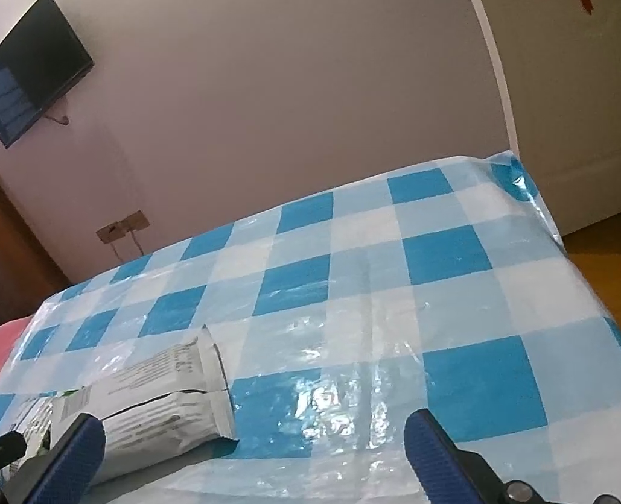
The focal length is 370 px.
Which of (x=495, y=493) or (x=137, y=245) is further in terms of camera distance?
(x=137, y=245)

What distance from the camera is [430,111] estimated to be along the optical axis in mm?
1207

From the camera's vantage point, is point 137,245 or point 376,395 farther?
point 137,245

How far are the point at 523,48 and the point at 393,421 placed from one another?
0.955m

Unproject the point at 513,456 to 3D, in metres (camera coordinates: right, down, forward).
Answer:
(0.090, 0.080, 0.122)

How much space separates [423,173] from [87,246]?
1904 mm

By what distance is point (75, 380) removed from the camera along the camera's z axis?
0.267 meters

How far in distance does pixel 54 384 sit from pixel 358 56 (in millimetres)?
1231

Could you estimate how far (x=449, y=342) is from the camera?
18.6 cm

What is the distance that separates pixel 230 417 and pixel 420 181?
0.271m

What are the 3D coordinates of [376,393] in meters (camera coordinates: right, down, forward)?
(0.035, 0.069, 0.175)

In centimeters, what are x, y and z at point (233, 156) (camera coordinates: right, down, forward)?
(-28.7, -37.8, 139.7)

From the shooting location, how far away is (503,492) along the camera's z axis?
6.3cm

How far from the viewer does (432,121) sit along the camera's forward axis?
1.227 meters

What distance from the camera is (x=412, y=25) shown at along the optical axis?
3.386ft

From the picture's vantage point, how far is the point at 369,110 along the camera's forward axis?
1.236 metres

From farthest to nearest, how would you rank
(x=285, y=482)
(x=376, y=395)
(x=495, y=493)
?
(x=376, y=395)
(x=285, y=482)
(x=495, y=493)

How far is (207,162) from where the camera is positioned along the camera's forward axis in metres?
1.420

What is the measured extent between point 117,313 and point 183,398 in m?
0.194

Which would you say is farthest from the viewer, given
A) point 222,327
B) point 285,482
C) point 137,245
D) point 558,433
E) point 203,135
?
point 137,245

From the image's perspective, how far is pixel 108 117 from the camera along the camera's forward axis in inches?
51.85

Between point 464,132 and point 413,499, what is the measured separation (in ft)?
4.392

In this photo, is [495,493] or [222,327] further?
[222,327]
